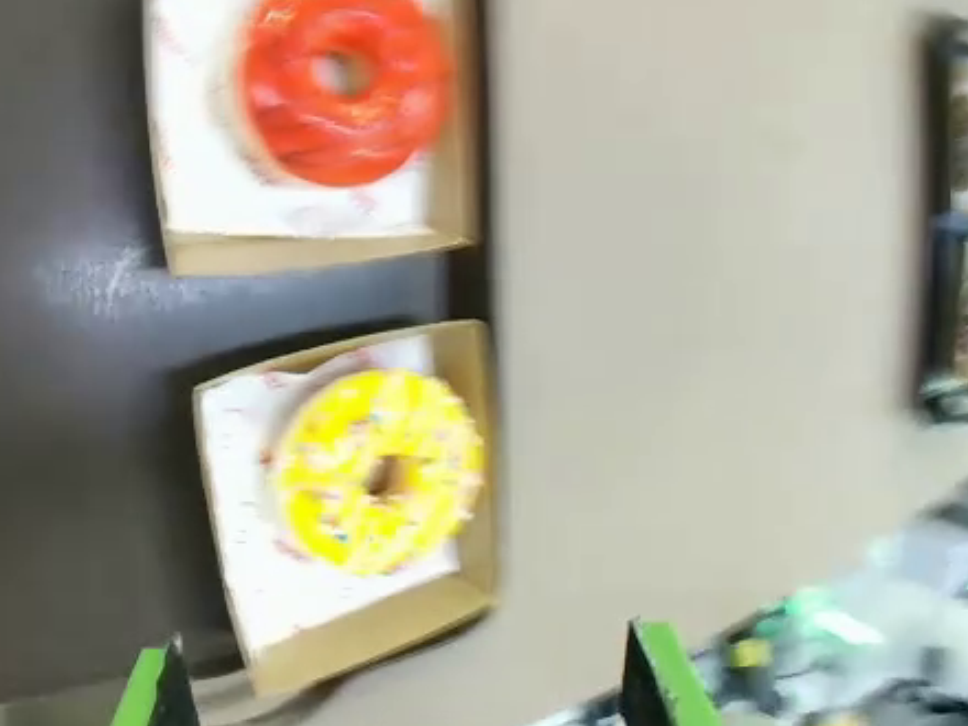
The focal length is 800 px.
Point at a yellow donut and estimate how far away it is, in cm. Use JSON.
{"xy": [379, 460], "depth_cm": 34.6}
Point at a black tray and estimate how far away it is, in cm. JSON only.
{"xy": [23, 350], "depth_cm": 29.1}
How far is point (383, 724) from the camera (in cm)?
41.8
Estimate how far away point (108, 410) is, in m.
0.313
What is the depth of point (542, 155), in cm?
40.1
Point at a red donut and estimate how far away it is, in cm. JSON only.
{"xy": [344, 16], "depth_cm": 28.6}
